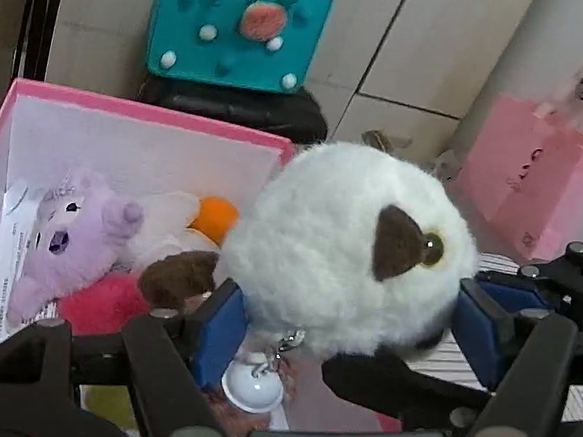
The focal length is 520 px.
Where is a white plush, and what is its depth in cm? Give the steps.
Pixel: (299, 253)
Opposite edges: (255, 202), (449, 312)
Span in pixels = √((449 - 255)² + (312 - 202)²) = 223 px
Actual span ≈ 6.4 cm
Distance = focal length × actual span / span in pixels = 520 × 6.4 / 223 = 14.9 cm
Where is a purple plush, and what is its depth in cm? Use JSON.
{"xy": [86, 224], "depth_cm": 26.5}
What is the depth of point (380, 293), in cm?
13.5
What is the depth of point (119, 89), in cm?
102.1
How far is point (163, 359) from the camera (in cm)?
8.2
